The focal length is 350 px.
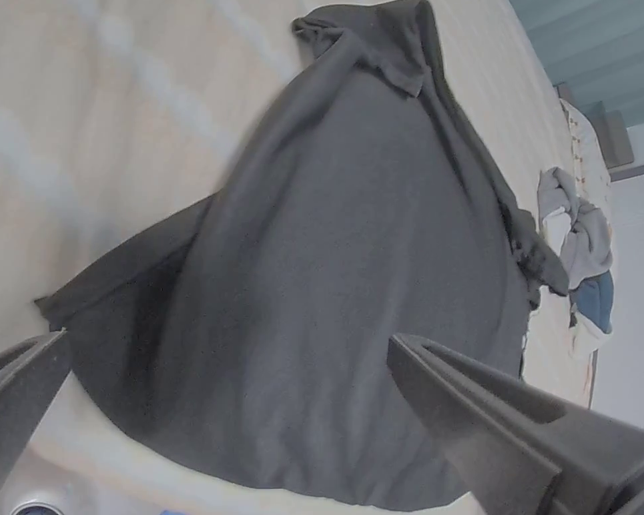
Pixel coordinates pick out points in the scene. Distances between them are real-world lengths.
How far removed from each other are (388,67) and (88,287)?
0.271 meters

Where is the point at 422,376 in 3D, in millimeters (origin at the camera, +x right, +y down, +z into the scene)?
(27, 31, 92)

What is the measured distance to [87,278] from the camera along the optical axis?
0.372 feet

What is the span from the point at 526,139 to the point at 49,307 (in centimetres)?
76.3

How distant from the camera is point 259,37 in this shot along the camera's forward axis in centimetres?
18.1

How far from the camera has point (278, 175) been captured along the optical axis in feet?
0.597

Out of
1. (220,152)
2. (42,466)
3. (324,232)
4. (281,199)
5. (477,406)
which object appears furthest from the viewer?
(324,232)

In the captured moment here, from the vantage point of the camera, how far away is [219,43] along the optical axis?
0.161 m

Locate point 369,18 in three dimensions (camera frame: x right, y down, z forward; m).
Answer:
(0.051, -0.199, 0.256)

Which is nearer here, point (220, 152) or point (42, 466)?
point (42, 466)

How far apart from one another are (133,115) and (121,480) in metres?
0.169

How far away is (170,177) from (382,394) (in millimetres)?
200

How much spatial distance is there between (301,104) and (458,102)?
0.288 meters

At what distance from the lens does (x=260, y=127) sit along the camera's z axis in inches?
6.73

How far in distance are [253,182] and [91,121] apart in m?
0.084

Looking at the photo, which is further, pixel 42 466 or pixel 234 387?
pixel 234 387

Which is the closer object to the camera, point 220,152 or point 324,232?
point 220,152

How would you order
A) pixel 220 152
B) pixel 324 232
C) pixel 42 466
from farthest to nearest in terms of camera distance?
pixel 324 232 → pixel 220 152 → pixel 42 466

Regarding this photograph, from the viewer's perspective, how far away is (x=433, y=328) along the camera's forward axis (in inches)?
11.67

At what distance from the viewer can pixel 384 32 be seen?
0.869ft

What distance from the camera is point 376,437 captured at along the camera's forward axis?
243mm

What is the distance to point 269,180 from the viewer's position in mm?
177

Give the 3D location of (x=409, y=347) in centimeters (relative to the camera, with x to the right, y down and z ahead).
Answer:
(2.5, 2.5, 10.0)
